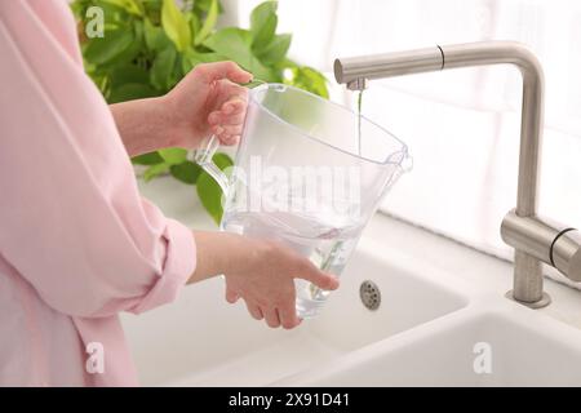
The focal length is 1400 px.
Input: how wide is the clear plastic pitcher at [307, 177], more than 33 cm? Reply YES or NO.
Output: NO
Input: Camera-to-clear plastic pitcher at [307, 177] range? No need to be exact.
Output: 131 cm
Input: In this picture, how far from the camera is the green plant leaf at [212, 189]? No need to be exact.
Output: 204 cm
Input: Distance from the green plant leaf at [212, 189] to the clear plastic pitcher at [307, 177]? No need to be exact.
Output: 74 cm
